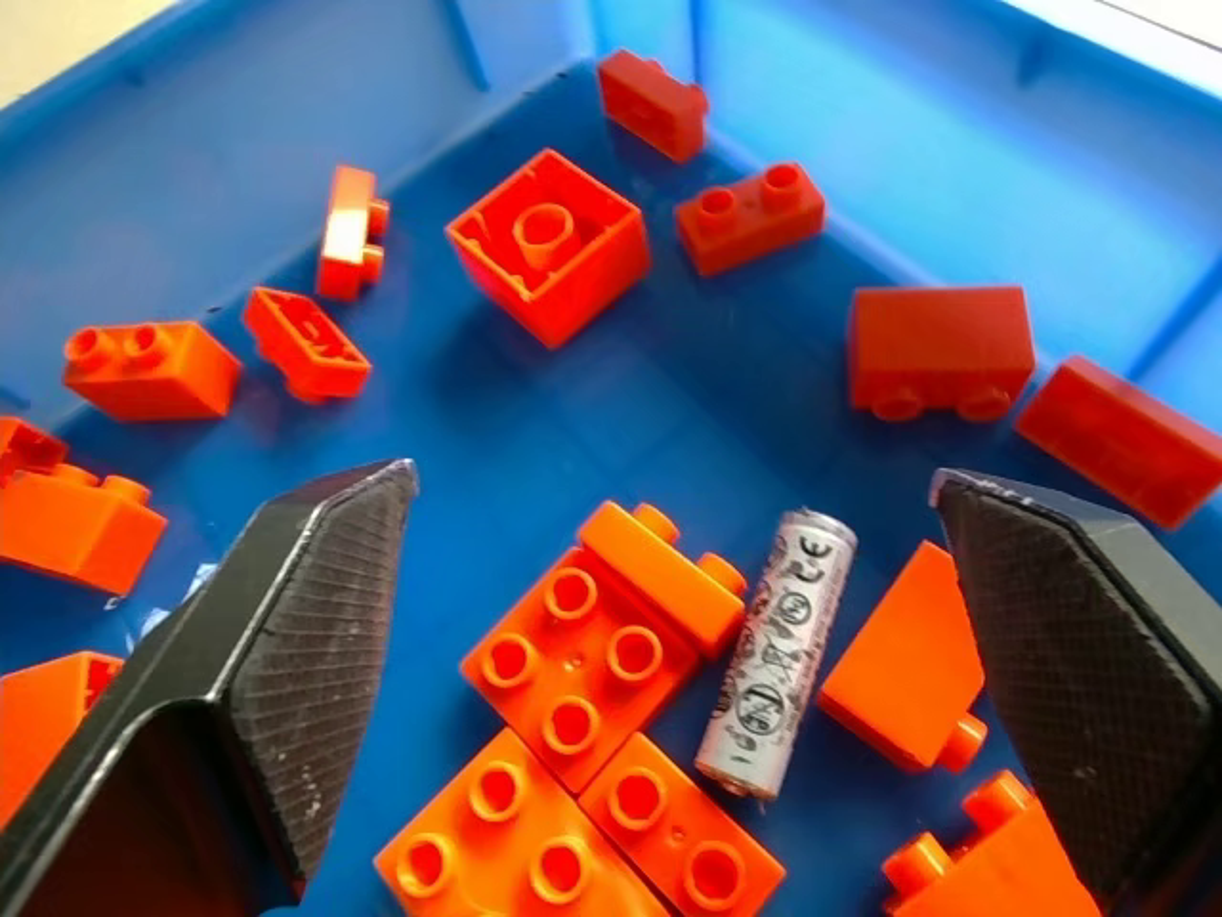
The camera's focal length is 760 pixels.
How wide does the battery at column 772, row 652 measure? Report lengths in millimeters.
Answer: 13 mm
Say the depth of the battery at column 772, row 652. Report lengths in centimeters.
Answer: 12.4 cm
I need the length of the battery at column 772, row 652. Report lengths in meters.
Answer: 0.048 m
